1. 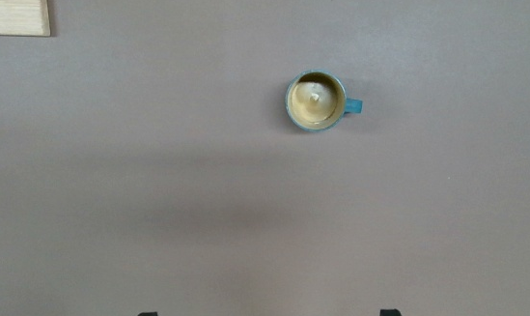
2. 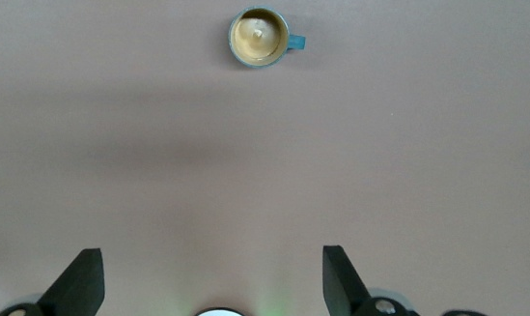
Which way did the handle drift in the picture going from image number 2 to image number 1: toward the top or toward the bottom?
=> Toward the bottom
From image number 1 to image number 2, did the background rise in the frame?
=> Yes
